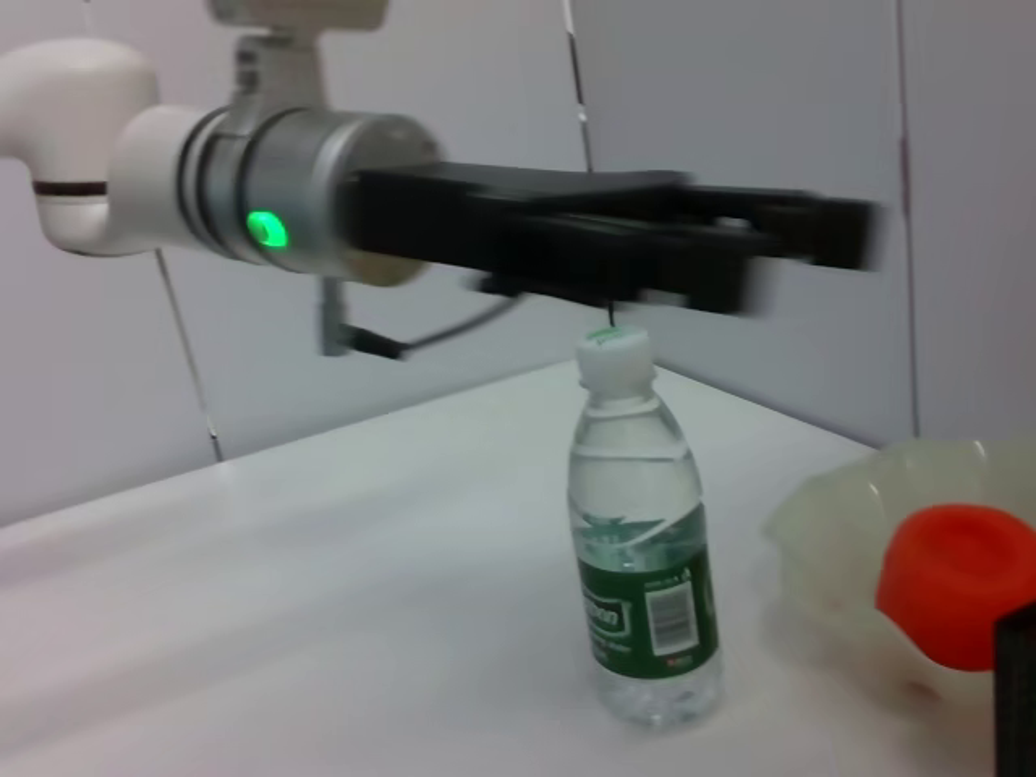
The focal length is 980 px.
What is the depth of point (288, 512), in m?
0.744
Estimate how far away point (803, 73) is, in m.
0.654
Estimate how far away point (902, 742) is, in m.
0.416
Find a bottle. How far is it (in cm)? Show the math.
Pixel: (635, 484)
Edges: (616, 327), (661, 726)
Size in pixels = √((661 − 616)² + (726 − 327)²) = 402 px
Actual size ≈ 18.2 cm
Distance from the camera = focal length × actual size / size in pixels = 980 × 18.2 / 402 = 44.4 cm
